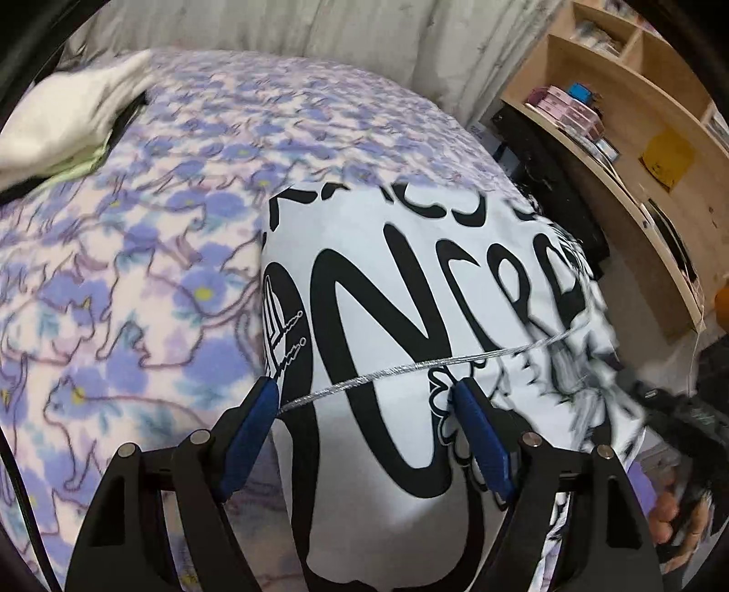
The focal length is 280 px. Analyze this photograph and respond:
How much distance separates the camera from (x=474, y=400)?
0.304 ft

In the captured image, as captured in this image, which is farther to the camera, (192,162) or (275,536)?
(192,162)

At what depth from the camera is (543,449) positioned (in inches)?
2.41

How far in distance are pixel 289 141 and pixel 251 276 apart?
0.243 meters

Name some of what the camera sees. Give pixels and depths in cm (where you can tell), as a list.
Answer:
- black-and-white garment (410, 283)
- bed (136, 283): 16.0 cm

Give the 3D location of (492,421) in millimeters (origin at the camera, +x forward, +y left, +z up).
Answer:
(79, -42, -37)

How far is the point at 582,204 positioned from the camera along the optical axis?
2.325ft

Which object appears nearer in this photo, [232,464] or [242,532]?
[232,464]

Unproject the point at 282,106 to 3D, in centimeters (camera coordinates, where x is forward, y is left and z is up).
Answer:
(39.0, 14.3, 36.0)

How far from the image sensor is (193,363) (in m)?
0.152

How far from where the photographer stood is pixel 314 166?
0.320 metres

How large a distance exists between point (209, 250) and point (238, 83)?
0.475 meters

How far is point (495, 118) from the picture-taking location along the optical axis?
2.919ft

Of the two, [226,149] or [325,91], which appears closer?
[226,149]

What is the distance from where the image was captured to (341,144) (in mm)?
378

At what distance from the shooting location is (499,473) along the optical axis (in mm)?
63

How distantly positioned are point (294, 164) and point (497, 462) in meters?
0.351

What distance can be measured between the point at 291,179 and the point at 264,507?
31.2 centimetres
